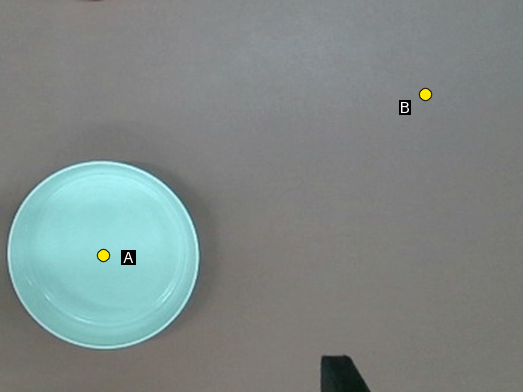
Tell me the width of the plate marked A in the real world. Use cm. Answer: 19.9 centimetres
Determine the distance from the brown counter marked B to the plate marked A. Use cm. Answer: 38.3 centimetres
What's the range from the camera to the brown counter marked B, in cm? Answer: 60.8 centimetres
